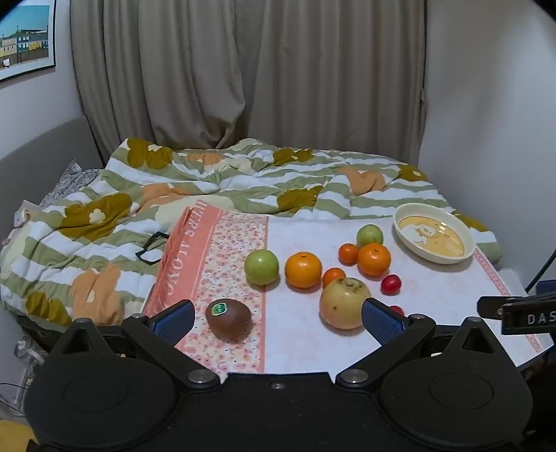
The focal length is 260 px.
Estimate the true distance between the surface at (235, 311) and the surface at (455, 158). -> 133.1 centimeters
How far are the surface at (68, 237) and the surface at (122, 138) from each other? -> 95.3 centimeters
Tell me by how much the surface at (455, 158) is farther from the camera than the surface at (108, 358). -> 100.9 centimeters
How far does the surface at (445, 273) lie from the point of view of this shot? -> 41.9 centimeters
